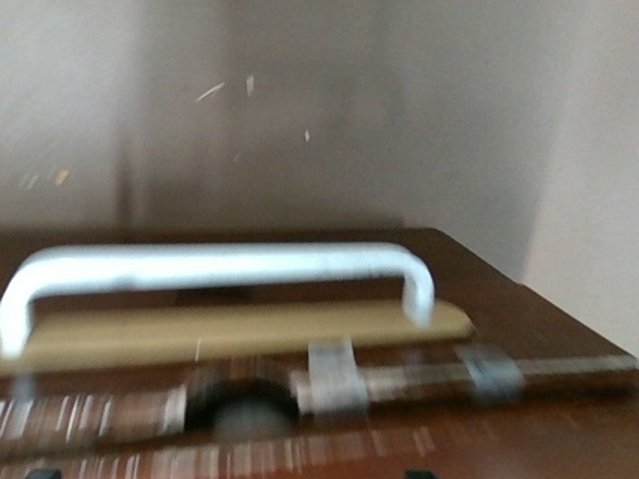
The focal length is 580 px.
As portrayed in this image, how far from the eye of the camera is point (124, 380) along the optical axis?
18.8 centimetres

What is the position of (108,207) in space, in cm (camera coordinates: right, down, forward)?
(-12.8, -1.9, 34.4)

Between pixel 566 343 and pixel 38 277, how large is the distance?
205 millimetres

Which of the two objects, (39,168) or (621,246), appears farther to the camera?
(621,246)

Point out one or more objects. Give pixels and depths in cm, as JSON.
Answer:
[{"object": "white U-shaped handle", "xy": [214, 271], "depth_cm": 20.8}]

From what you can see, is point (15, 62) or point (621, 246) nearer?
point (15, 62)

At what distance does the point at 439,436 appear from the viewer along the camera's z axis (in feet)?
0.66

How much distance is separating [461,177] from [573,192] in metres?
0.09

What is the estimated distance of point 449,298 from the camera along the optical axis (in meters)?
0.27

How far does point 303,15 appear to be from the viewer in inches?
13.42

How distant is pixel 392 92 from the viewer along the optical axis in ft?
1.22

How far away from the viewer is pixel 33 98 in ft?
1.02

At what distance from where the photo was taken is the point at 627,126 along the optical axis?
43.3cm

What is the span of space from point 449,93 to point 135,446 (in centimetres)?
29.8

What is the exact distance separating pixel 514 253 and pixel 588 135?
0.316ft

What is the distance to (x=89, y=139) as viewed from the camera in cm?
32.8

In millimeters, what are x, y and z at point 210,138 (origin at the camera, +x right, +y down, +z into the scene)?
(-66, -61, 349)

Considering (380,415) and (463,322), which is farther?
(463,322)
